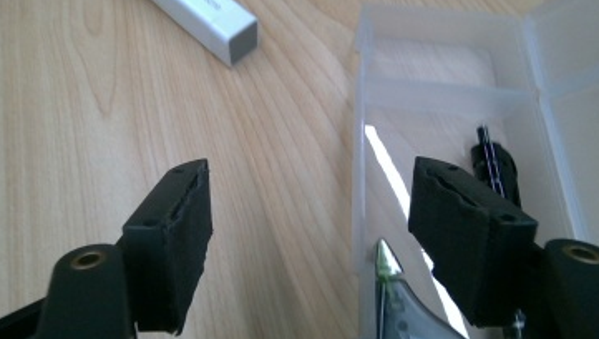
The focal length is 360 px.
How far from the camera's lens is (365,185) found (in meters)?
0.149

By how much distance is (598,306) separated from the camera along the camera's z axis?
5.5 cm

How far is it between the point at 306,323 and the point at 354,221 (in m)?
0.041

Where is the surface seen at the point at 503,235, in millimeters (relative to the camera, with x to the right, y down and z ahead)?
(37, 12, 68)

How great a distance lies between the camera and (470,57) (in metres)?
0.179

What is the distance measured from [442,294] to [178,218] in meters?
0.104

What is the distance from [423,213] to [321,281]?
0.183 feet

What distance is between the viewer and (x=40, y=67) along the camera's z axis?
16.0cm

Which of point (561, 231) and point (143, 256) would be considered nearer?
point (143, 256)

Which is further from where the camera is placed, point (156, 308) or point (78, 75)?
point (78, 75)

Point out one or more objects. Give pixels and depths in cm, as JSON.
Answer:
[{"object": "case wall", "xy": [362, 150], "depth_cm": 15.3}]

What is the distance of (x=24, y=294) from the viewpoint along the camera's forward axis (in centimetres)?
12.2

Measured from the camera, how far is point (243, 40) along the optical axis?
15.7 cm

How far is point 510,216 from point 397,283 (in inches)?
2.58

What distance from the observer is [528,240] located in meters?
0.068

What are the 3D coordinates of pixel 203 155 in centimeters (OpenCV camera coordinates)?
(-4.0, -0.6, 14.8)

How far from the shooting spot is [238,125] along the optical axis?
0.155m

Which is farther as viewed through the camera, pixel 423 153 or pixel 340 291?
pixel 423 153
